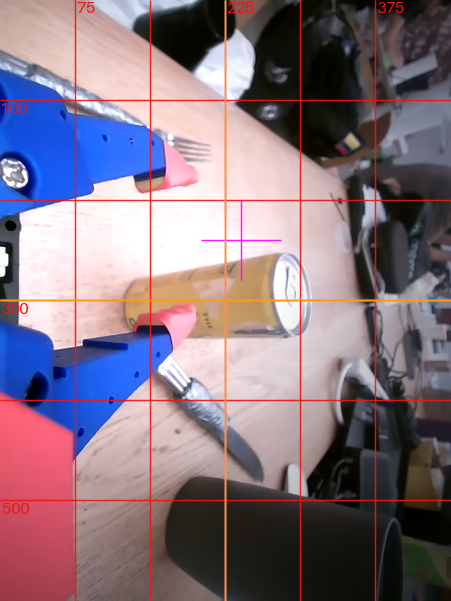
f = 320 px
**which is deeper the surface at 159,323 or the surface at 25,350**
The surface at 159,323.

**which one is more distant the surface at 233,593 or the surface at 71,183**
The surface at 233,593.

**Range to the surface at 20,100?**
6.3cm.

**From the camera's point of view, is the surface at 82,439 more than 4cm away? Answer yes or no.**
Yes.

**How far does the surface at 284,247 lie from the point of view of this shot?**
46.6cm.

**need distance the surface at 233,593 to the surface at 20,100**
26.3cm.

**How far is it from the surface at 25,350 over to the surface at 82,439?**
3.2cm.

